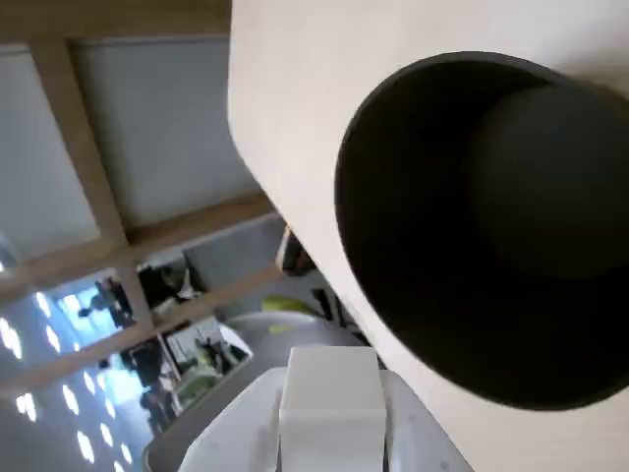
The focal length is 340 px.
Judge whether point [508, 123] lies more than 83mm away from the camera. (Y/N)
Y
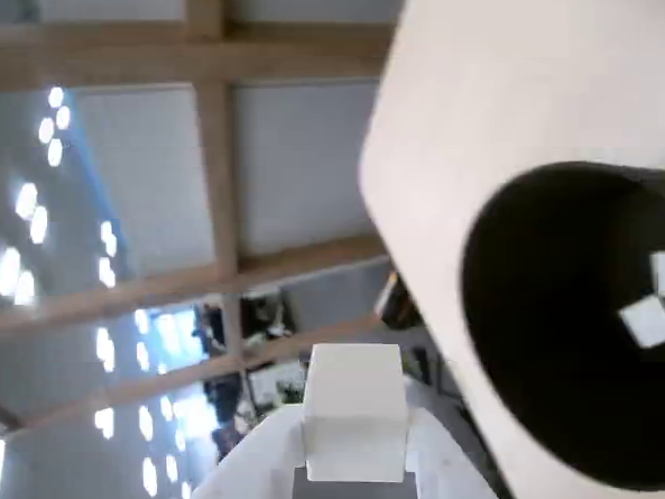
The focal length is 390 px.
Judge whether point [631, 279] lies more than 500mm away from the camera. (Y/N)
N
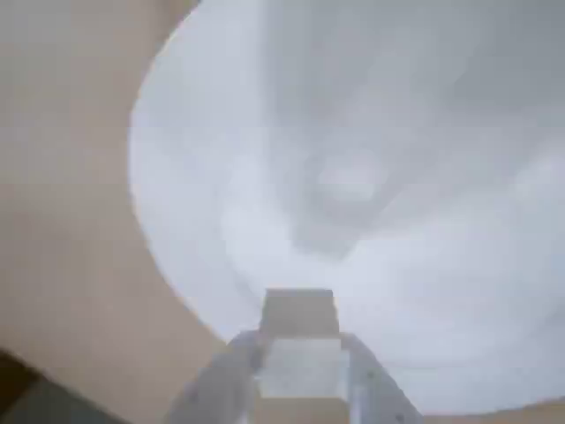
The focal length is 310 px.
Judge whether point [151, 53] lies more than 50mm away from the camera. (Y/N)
Y
